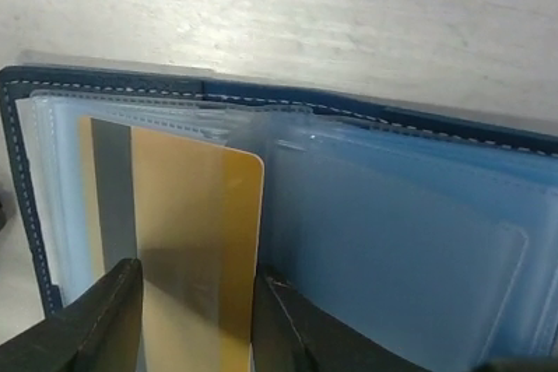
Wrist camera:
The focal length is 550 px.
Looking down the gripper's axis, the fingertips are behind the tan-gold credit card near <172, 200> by 0.6 centimetres.
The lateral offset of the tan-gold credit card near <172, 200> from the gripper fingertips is 0.5 centimetres to the left.
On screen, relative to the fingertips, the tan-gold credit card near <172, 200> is higher.
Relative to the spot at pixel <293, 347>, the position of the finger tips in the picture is higher.
